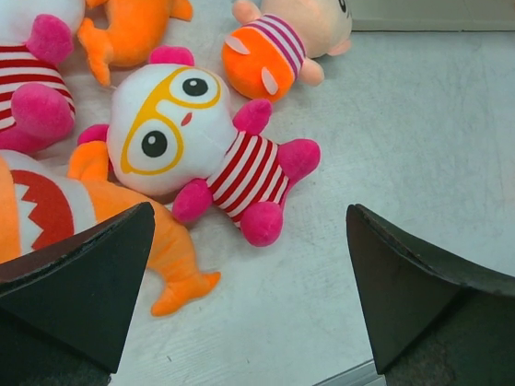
> How far is the orange plush shark at (x=27, y=208) from my fingertips?
17.3 centimeters
